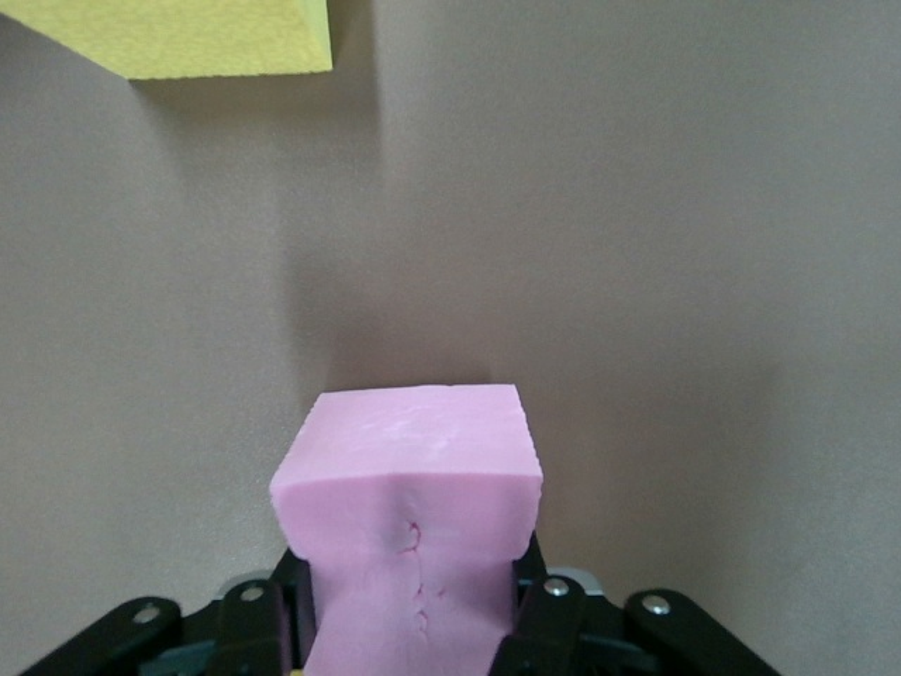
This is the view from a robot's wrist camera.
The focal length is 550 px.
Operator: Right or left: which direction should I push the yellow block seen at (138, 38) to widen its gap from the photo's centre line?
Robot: Left
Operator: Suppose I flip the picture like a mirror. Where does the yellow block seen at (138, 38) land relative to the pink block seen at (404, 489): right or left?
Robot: Right
